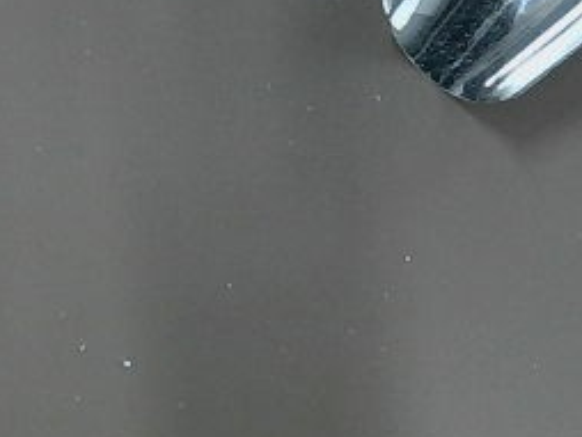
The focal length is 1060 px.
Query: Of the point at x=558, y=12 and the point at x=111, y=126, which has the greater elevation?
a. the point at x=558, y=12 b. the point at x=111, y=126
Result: a.
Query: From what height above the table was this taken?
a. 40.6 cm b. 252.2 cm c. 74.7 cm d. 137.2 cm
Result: a.
